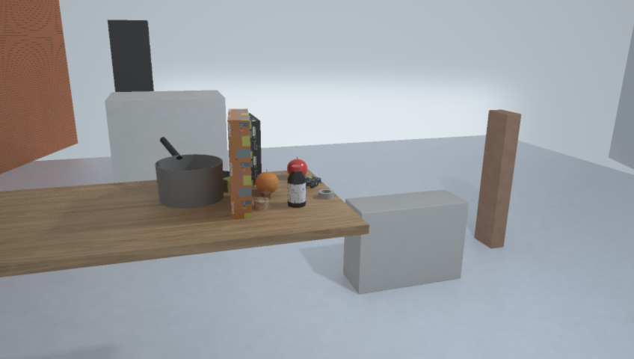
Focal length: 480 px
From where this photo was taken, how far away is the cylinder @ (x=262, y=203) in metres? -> Around 1.39 metres.
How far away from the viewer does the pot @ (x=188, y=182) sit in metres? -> Around 1.38 metres.
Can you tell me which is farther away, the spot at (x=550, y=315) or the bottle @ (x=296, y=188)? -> The spot at (x=550, y=315).
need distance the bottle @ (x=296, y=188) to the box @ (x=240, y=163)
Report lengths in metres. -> Around 0.20 metres.
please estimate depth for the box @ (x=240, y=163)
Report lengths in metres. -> Around 1.29 metres.
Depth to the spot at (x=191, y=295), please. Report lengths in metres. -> Around 2.70 metres.
